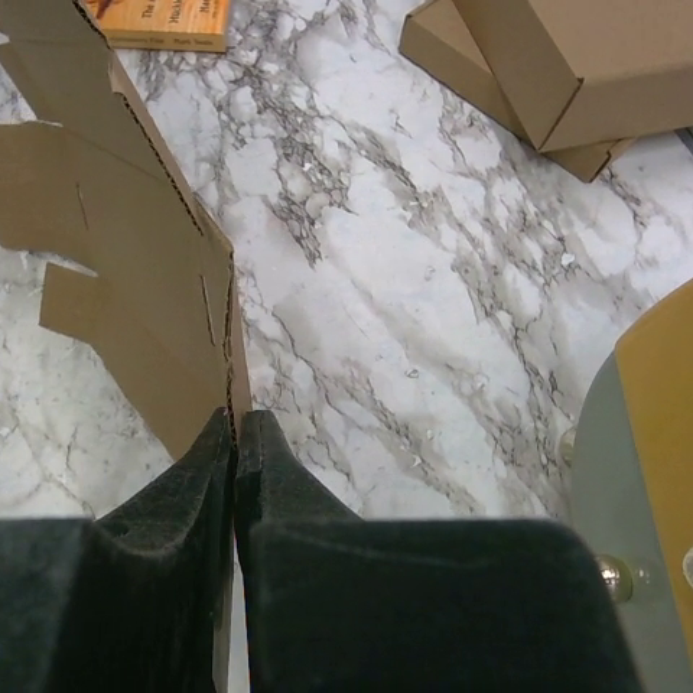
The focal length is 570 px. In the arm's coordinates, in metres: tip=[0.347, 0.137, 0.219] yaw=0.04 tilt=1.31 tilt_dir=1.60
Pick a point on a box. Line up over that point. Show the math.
Box: pixel (171, 25)
Where the gripper would land: (247, 525)
Error right in the picture ≈ -0.065 m
Error up in the picture ≈ 0.406 m
Picture right, in the arm's axes = (cos(yaw), sin(yaw)) = (cos(0.04), sin(0.04)) = (0.999, 0.040)
Picture up, in the arm's axes = (-sin(yaw), cos(yaw)) = (-0.040, 0.999)
Move = error right × picture right + error up × picture up = -0.065 × (0.999, 0.040) + 0.406 × (-0.040, 0.999) = (-0.081, 0.403) m
Target = tip + move = (0.347, 0.137) + (-0.081, 0.403) = (0.266, 0.540) m
Distance to move = √((-0.081)² + 0.403²) = 0.411 m
Already lined up (within 0.02 m)? 0.411 ≥ 0.02, so no
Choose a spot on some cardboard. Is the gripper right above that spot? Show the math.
Cardboard: pixel (591, 71)
Where the gripper would land: (247, 525)
Error right in the picture ≈ 0.218 m
Error up in the picture ≈ 0.259 m
Picture right, in the arm's axes = (cos(yaw), sin(yaw)) = (cos(0.04), sin(0.04)) = (0.999, 0.040)
Picture up, in the arm's axes = (-sin(yaw), cos(yaw)) = (-0.040, 0.999)
Move = error right × picture right + error up × picture up = 0.218 × (0.999, 0.040) + 0.259 × (-0.040, 0.999) = (0.207, 0.267) m
Target = tip + move = (0.347, 0.137) + (0.207, 0.267) = (0.554, 0.404) m
Distance to move = √(0.207² + 0.267²) = 0.338 m
Lined up (within 0.02 m)? 0.338 ≥ 0.02, so no
